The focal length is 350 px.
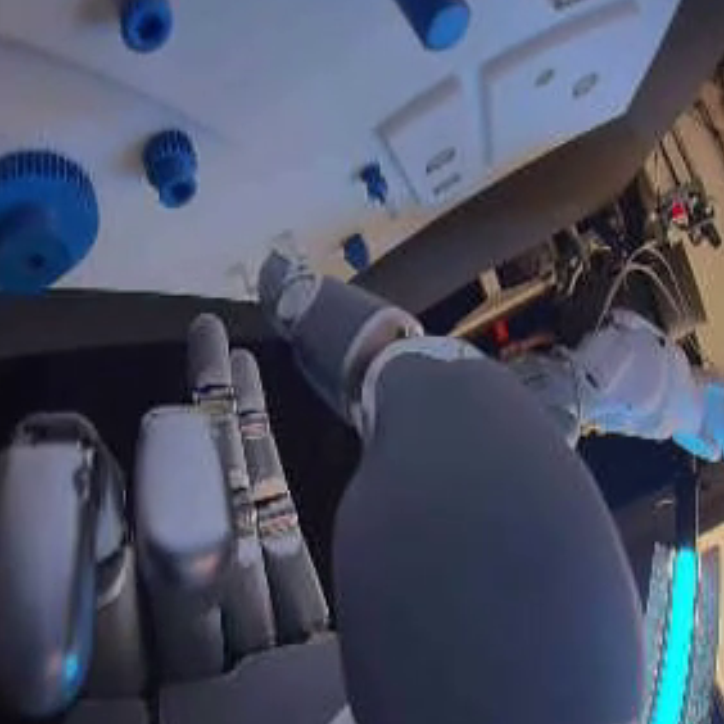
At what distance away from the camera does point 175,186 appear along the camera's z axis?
12.4cm

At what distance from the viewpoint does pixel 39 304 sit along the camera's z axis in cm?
14.6

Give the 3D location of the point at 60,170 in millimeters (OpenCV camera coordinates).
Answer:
(-104, -60, 89)

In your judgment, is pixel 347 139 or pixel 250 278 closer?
pixel 347 139

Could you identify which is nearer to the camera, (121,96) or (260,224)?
(121,96)

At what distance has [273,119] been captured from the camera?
13.8 cm

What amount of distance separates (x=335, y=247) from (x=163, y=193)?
17.9cm

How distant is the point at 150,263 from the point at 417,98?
16.4 centimetres

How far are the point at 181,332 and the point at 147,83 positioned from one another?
0.218 meters

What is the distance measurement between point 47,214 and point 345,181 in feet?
0.537

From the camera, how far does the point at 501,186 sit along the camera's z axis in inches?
12.74

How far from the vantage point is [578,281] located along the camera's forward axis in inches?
51.18

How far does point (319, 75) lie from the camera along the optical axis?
127 millimetres

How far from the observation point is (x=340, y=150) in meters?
0.182

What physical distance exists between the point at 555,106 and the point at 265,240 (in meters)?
0.218

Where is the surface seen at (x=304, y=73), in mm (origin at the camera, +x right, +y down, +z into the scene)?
(-21, -92, 122)

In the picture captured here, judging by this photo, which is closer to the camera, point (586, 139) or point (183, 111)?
point (183, 111)

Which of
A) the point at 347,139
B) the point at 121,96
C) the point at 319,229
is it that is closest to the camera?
the point at 121,96

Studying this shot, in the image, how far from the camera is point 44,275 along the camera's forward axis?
4.02 inches

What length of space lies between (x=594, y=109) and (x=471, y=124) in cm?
12.8

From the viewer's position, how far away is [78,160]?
0.314 ft

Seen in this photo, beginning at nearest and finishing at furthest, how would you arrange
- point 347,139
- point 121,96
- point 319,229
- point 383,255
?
point 121,96 < point 347,139 < point 319,229 < point 383,255

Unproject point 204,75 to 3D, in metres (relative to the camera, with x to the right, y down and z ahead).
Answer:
(-0.051, -0.081, 0.099)
